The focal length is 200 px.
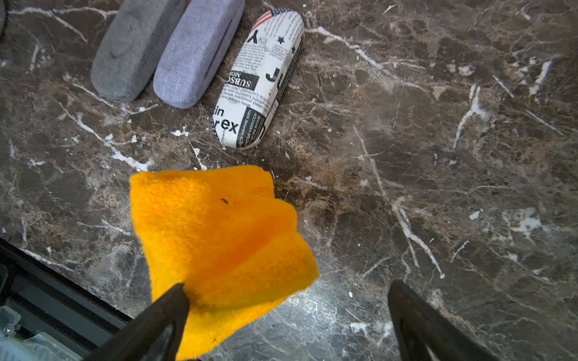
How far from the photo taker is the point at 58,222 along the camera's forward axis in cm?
27.4

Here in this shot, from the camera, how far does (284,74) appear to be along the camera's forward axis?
0.737 ft

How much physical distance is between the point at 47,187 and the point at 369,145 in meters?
0.433

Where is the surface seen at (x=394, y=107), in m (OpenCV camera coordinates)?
(0.120, -0.075, 0.229)

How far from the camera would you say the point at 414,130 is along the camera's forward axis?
0.734 feet

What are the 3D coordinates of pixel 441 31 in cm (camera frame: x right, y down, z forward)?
(17.5, -15.8, 23.0)

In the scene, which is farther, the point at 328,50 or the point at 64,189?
the point at 64,189

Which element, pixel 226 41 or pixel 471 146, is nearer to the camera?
pixel 471 146

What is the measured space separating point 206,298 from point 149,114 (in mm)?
270

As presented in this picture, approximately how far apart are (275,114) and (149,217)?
6.97 inches

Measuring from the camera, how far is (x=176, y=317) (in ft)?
0.261

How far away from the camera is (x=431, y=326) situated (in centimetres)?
6.6

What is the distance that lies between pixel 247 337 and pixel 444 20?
15.92 inches

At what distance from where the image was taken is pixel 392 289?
90 millimetres

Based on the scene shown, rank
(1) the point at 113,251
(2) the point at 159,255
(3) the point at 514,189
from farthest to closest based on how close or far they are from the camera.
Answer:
(1) the point at 113,251 > (3) the point at 514,189 > (2) the point at 159,255

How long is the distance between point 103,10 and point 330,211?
0.425 metres

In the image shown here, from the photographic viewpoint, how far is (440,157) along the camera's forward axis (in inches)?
8.56

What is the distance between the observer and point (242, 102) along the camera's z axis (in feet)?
0.700

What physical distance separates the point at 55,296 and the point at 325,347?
34.9cm

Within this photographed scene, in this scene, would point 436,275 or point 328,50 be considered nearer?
point 436,275

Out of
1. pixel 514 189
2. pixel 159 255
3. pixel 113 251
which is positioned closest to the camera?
pixel 159 255

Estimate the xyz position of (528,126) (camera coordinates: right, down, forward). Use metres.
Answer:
(0.249, -0.051, 0.209)

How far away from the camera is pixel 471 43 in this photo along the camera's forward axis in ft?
0.738
